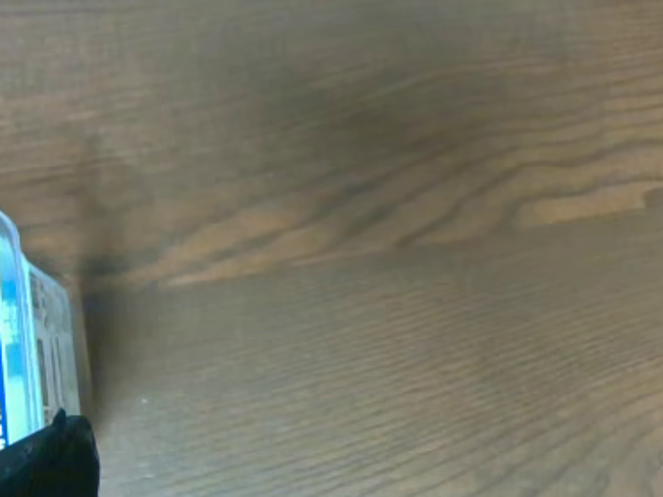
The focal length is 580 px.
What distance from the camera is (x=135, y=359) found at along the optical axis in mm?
335

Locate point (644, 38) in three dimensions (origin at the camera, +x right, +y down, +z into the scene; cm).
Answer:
(24.2, -16.3, 42.6)

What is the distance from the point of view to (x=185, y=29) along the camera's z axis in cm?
39.5

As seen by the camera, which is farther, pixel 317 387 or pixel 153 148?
pixel 153 148

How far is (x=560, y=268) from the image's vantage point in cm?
37.0

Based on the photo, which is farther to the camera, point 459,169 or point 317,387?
point 459,169

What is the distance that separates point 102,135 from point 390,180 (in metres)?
0.182

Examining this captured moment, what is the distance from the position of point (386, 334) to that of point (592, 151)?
200mm

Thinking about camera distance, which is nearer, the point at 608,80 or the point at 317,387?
the point at 317,387

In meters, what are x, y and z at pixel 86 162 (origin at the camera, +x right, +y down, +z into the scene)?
(-0.148, -0.052, 0.365)

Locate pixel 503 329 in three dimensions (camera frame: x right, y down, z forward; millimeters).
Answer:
(109, 51, 356)

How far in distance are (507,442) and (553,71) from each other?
0.264 meters

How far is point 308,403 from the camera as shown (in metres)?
0.335

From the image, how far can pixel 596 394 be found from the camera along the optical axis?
348 millimetres

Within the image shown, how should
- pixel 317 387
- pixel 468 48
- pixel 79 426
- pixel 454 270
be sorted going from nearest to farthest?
pixel 79 426 → pixel 317 387 → pixel 454 270 → pixel 468 48

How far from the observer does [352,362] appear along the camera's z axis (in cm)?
34.3

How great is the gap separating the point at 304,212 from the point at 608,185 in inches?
8.38

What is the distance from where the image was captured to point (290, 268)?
0.356 metres

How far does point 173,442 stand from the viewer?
0.325 metres

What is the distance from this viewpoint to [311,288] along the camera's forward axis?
0.354 meters

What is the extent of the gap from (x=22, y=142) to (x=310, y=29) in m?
0.197

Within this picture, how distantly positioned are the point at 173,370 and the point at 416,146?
0.681 ft

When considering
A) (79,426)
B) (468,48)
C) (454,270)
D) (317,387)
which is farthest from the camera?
(468,48)
